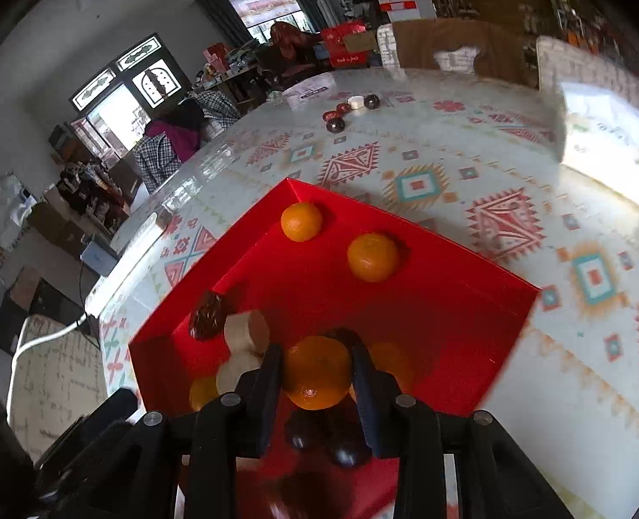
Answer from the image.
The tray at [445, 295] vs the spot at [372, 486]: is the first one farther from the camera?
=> yes
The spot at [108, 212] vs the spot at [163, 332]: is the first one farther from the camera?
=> yes
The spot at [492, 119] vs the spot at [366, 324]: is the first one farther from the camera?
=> yes
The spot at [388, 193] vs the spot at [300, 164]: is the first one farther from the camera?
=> no
